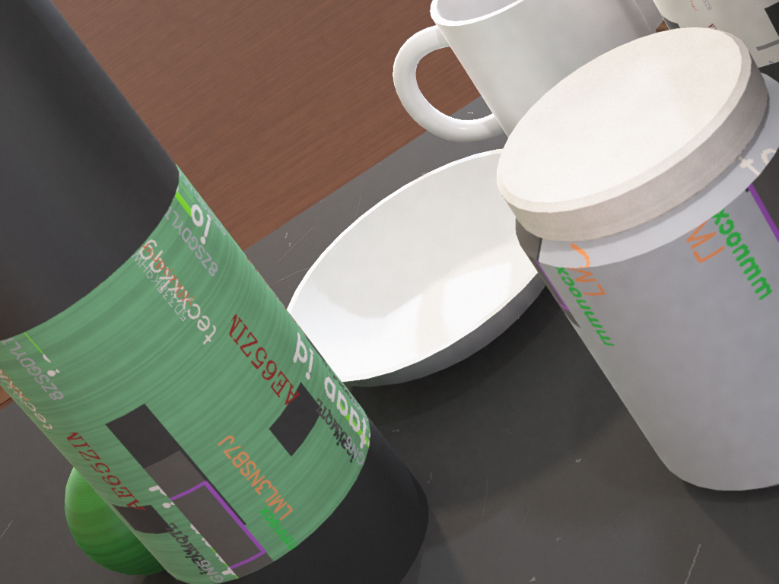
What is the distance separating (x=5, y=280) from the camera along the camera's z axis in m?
0.51

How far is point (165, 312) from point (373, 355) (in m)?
0.19

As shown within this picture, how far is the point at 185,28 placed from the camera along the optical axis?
3778mm

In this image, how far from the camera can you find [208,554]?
566 mm

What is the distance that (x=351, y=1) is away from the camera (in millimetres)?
3347

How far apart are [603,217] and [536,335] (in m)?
0.19

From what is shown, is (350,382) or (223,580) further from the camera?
(350,382)

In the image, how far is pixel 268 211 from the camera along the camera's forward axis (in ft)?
9.25

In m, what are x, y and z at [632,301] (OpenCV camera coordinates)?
(0.068, 0.003, 0.485)

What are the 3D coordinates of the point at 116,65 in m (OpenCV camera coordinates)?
(-0.610, -0.506, 3.849)

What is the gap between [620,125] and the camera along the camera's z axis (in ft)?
1.61

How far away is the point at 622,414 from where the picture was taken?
593 millimetres

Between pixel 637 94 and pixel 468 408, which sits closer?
pixel 637 94

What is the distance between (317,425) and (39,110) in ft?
0.47

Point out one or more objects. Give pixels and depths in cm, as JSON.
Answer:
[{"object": "jar", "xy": [666, 240], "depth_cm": 47.0}]

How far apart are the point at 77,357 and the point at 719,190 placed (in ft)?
0.65

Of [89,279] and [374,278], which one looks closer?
[89,279]

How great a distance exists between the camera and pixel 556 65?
69.9 centimetres
